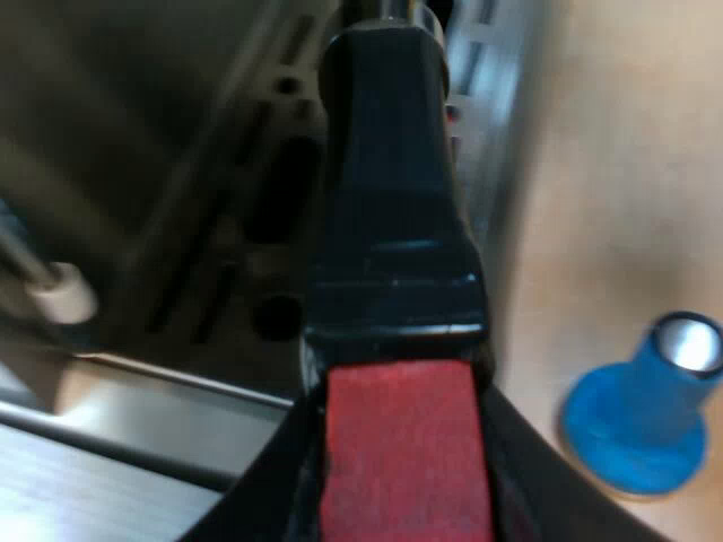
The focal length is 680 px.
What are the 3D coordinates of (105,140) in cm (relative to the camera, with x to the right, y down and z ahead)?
(-8.2, -4.6, 21.5)

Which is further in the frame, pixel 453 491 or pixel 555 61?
pixel 555 61

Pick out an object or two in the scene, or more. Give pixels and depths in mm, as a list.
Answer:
- blue tamper [644, 412]: 222 mm
- counter [610, 169]: 338 mm

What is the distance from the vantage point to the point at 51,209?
0.195 metres

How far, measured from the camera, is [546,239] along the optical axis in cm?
31.4

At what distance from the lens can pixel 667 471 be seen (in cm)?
23.6

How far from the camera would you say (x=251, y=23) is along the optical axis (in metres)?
0.302

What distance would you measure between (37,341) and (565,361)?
0.192m

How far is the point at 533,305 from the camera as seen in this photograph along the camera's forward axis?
0.963 ft

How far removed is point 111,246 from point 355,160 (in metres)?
0.144

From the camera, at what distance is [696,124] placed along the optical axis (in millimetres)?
355

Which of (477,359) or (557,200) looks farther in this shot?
(557,200)

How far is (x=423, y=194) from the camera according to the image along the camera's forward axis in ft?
0.341

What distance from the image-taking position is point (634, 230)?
31.6 cm

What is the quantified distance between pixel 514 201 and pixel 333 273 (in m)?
0.179

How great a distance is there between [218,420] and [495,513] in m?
0.135

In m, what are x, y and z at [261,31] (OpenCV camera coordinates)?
(-0.048, -0.115, 0.307)

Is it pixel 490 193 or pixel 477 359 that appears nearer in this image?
pixel 477 359
